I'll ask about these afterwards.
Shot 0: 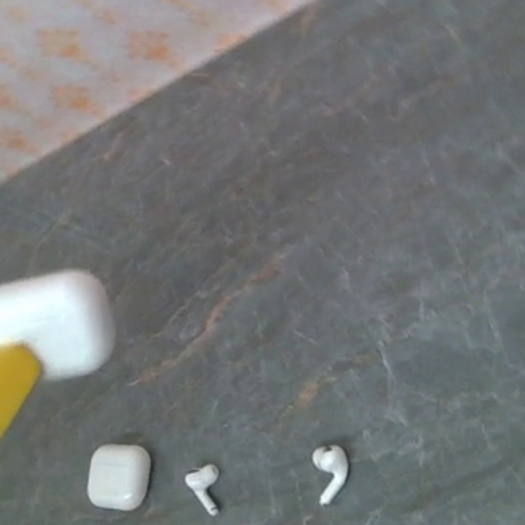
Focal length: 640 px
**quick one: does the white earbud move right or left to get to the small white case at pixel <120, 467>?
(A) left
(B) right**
A

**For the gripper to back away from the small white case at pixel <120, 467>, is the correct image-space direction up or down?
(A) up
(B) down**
A

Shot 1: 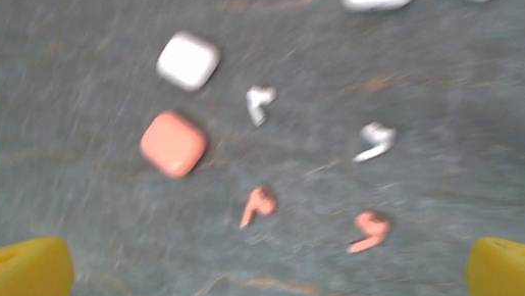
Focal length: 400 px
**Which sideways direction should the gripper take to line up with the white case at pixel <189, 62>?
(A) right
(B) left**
B

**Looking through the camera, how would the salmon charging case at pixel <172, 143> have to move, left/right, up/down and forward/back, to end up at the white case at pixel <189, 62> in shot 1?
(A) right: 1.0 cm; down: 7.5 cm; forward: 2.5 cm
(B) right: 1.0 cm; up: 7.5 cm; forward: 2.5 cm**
B

